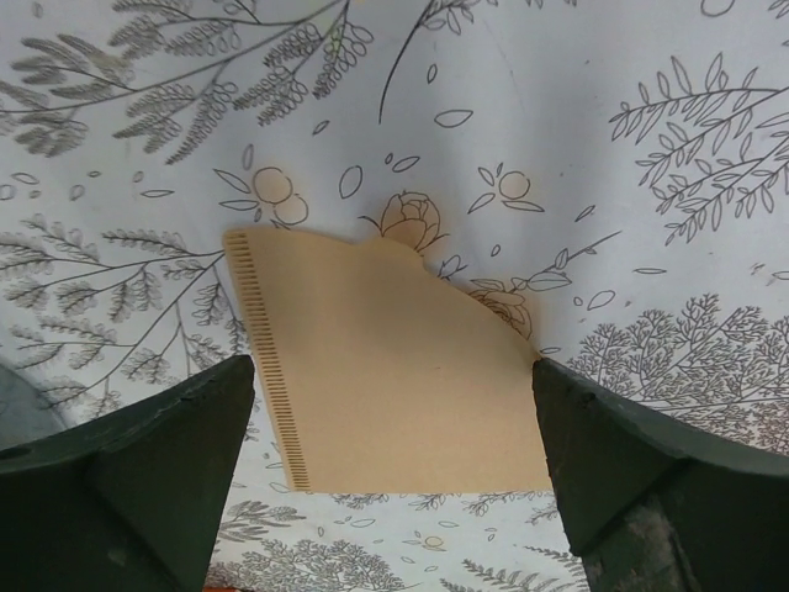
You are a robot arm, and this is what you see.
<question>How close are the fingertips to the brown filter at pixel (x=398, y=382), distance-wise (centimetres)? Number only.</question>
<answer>1.5</answer>
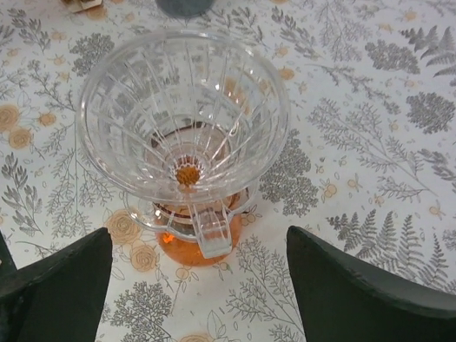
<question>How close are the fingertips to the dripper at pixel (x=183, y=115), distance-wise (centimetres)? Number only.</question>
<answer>9.5</answer>
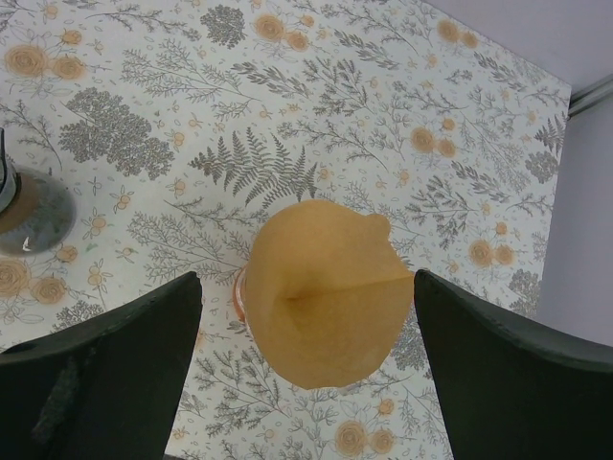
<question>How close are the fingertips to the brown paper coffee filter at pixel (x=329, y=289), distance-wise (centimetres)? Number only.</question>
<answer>13.5</answer>
